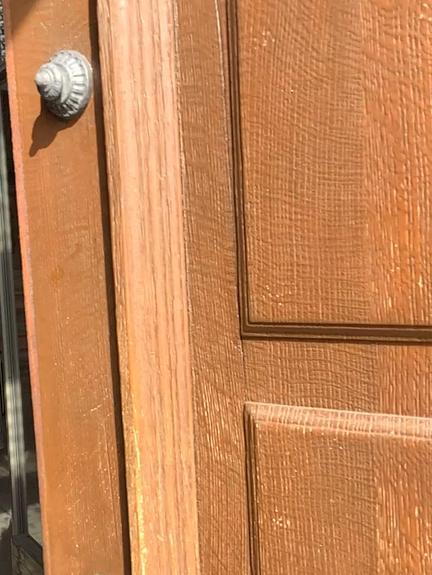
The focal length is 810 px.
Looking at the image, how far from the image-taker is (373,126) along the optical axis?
618mm

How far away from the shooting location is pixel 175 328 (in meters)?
0.74

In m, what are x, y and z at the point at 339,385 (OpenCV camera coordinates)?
(0.10, 0.08, 0.67)

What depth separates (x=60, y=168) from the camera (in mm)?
788

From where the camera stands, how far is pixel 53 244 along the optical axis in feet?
2.63

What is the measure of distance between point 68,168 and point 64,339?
0.17 meters

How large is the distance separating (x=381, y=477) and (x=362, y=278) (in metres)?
0.16

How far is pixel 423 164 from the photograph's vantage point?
0.61 m

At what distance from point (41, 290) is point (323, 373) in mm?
315

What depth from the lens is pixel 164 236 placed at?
2.43 ft

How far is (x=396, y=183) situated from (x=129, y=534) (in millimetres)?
413

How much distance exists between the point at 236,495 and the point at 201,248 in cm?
23

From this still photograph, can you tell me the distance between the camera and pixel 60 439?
2.70 feet

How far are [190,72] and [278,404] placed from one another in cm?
30

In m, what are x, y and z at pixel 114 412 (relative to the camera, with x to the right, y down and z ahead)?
(-0.10, 0.12, 0.76)

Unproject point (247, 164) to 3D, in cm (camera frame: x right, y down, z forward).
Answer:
(3, -10, 69)

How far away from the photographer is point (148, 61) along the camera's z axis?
2.39 ft

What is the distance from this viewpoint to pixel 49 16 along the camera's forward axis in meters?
0.77
